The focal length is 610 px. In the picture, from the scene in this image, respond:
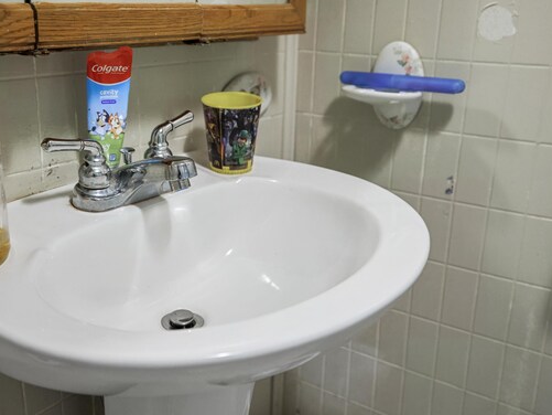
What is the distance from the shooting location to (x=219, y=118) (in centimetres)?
90

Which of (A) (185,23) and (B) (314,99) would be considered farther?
(B) (314,99)

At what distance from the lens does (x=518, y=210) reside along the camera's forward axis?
3.51 feet

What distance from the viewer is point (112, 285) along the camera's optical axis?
0.76 m

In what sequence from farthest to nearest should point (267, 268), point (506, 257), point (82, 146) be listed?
point (506, 257) → point (267, 268) → point (82, 146)

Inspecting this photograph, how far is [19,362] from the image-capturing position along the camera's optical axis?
516 mm

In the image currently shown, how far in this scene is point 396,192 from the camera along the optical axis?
119cm

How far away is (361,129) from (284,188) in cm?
33

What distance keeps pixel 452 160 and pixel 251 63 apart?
40 cm

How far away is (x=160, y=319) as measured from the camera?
80 cm

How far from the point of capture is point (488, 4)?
1018 mm

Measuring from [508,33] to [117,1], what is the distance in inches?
24.7

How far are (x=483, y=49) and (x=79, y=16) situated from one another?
2.19 ft

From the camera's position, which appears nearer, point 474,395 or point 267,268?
point 267,268

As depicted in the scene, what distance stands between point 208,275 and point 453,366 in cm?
57

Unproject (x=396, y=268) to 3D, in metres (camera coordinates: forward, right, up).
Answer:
(0.66, 0.13, -0.07)

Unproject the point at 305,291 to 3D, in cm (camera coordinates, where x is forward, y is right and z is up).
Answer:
(84, 4, -12)

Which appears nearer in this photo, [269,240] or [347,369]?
[269,240]

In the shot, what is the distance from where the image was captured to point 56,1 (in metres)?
0.68

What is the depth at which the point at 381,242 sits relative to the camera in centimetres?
74

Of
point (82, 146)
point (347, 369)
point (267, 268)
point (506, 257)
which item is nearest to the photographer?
point (82, 146)

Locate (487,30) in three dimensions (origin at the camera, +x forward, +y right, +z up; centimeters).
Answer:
(103, 35, 29)

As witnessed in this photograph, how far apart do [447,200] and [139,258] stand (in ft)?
1.97
